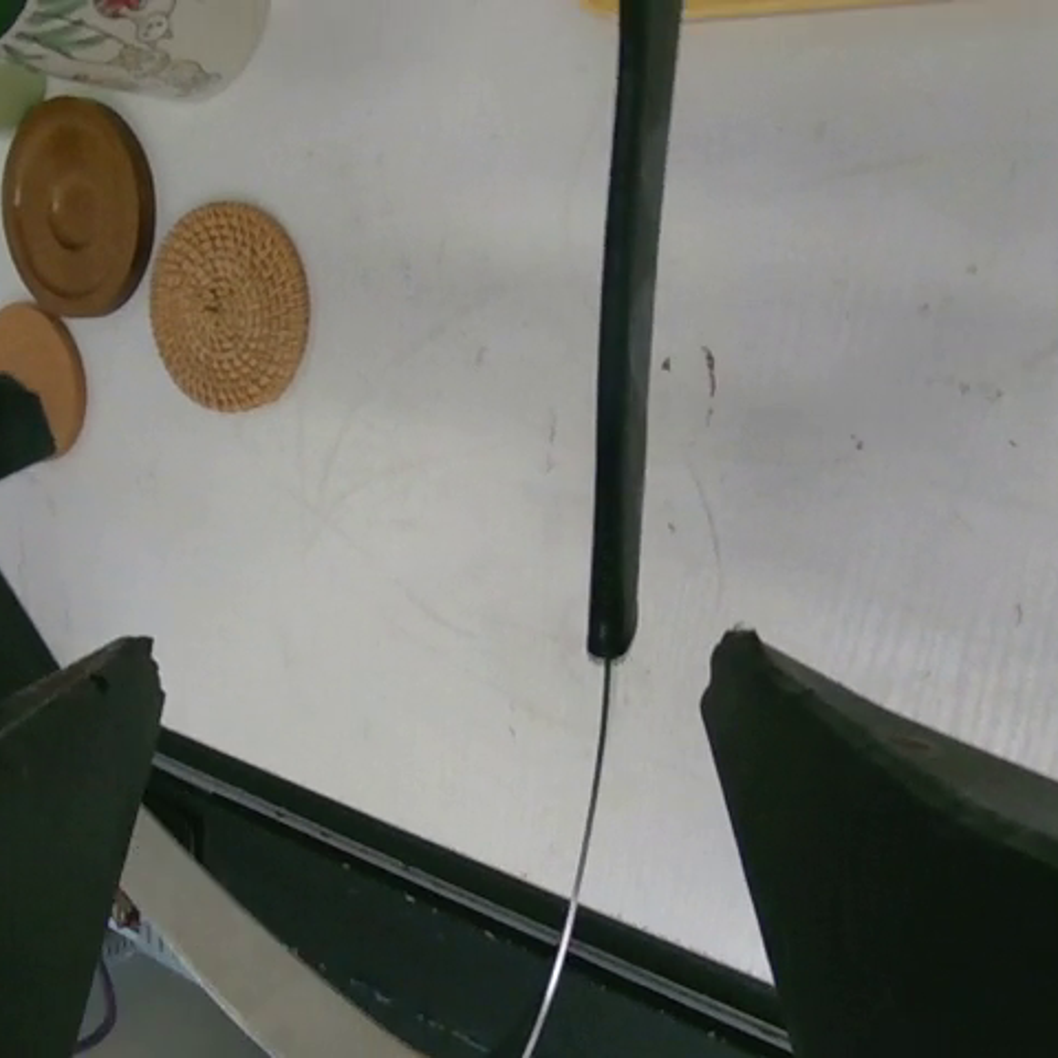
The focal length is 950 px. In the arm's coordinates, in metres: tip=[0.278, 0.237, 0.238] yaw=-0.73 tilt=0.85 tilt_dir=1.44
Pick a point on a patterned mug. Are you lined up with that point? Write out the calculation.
Patterned mug: at (162, 49)
Spot straight below the gripper: (779, 473)
Gap right in the image ≈ -0.243 m
Gap up in the image ≈ 0.162 m
Image right, in the arm's axes = (cos(yaw), sin(yaw)) = (cos(-0.73), sin(-0.73)) = (0.745, -0.667)
Image up, in the arm's axes = (-sin(yaw), cos(yaw)) = (0.667, 0.745)
Move = gap right * image right + gap up * image up = -0.243 * (0.745, -0.667) + 0.162 * (0.667, 0.745) = (-0.073, 0.283) m
New position = tip + move = (0.278, 0.237) + (-0.073, 0.283) = (0.205, 0.520) m
Length of the move = sqrt((-0.073)^2 + 0.283^2) = 0.292 m
Lined up (within 0.02 m)? 0.292 >= 0.02, so no
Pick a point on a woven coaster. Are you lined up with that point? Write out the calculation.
Woven coaster: at (228, 265)
Spot straight below the gripper: (779, 473)
Gap right in the image ≈ -0.253 m
Gap up in the image ≈ 0.080 m
Image right, in the arm's axes = (cos(yaw), sin(yaw)) = (cos(-0.73), sin(-0.73)) = (0.745, -0.667)
Image up, in the arm's axes = (-sin(yaw), cos(yaw)) = (0.667, 0.745)
Move = gap right * image right + gap up * image up = -0.253 * (0.745, -0.667) + 0.080 * (0.667, 0.745) = (-0.135, 0.228) m
New position = tip + move = (0.278, 0.237) + (-0.135, 0.228) = (0.143, 0.465) m
Length of the move = sqrt((-0.135)^2 + 0.228^2) = 0.265 m
Lined up (within 0.02 m)? 0.265 >= 0.02, so no
